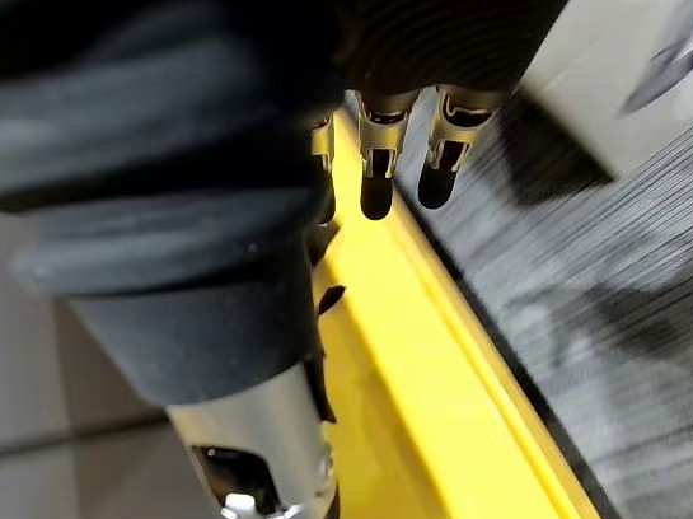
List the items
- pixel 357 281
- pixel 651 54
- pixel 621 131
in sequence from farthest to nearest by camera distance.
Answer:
1. pixel 357 281
2. pixel 621 131
3. pixel 651 54

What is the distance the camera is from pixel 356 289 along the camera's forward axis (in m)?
0.54

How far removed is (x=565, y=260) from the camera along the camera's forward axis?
548mm

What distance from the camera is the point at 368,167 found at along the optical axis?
5.83 inches

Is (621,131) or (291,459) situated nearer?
(291,459)

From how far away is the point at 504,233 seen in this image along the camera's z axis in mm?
613

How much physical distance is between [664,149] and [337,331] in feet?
1.61

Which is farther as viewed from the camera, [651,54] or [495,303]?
[495,303]

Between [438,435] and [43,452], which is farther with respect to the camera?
[43,452]

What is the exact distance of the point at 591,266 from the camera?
52.4 cm

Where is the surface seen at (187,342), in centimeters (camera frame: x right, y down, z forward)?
(-2.7, 1.4, 6.4)

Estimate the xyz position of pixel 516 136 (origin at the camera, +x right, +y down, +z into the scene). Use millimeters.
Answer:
(270, -193, 606)

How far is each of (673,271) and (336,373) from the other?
1.504 feet

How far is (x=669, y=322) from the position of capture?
0.46 meters

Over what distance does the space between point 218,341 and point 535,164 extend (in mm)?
625

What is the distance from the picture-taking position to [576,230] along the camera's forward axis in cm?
54.0

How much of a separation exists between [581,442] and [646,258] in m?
0.27

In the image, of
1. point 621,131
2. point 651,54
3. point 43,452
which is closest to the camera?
point 651,54

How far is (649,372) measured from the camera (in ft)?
1.55

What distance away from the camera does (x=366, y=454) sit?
1.664 ft

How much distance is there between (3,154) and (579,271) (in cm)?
61.3

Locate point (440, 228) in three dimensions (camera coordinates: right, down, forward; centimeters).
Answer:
(17.3, -5.6, 69.7)

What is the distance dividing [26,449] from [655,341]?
104.8 cm
